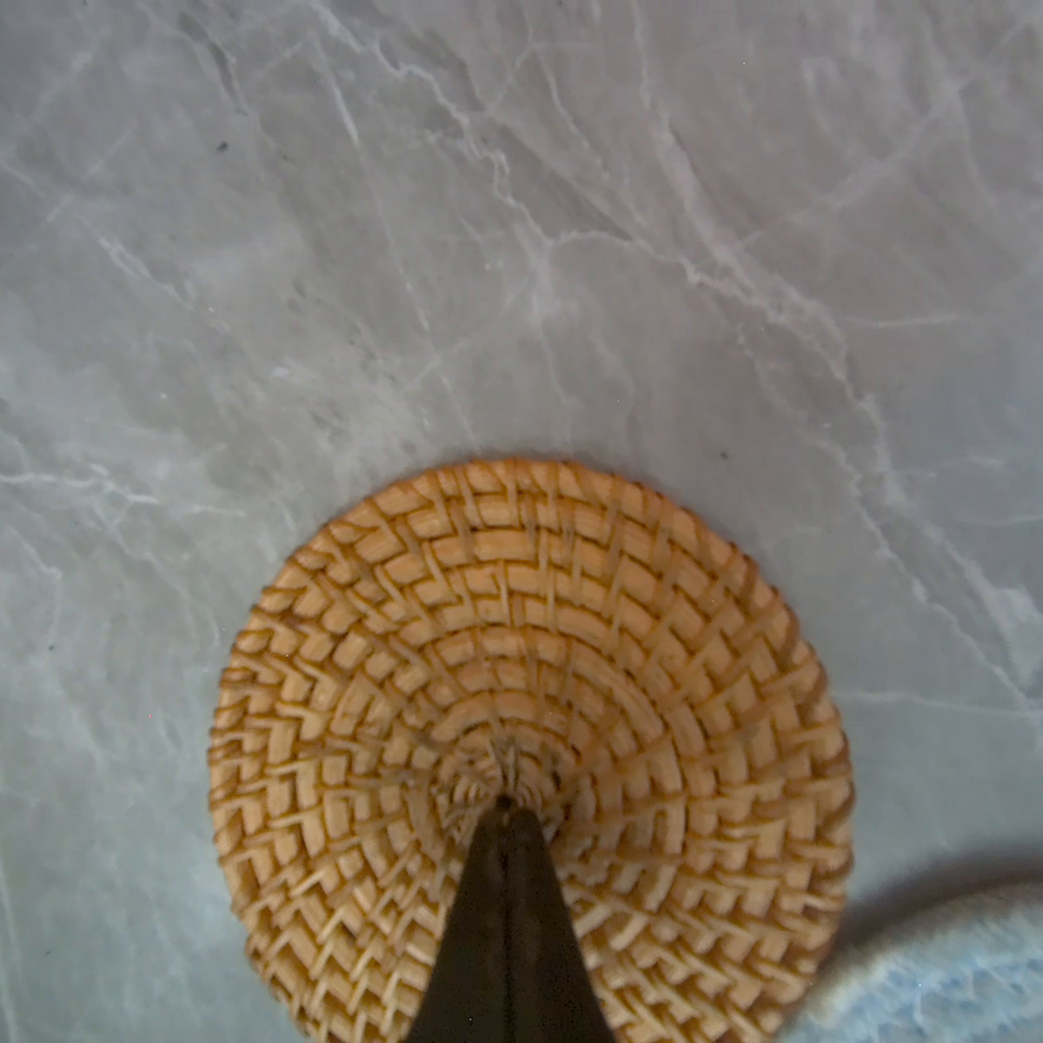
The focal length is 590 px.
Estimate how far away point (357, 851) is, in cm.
9.9
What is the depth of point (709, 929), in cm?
9.3
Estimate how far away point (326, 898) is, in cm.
10.1
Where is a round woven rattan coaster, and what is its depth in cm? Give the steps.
Location: (534, 633)
Edge pixels: (209, 750), (849, 750)
Apparent span = 849 - 209 = 640 px
Real span ~ 10.6 cm
Depth = focal length * real span / apparent span = 590 * 10.6 / 640 = 9.8 cm
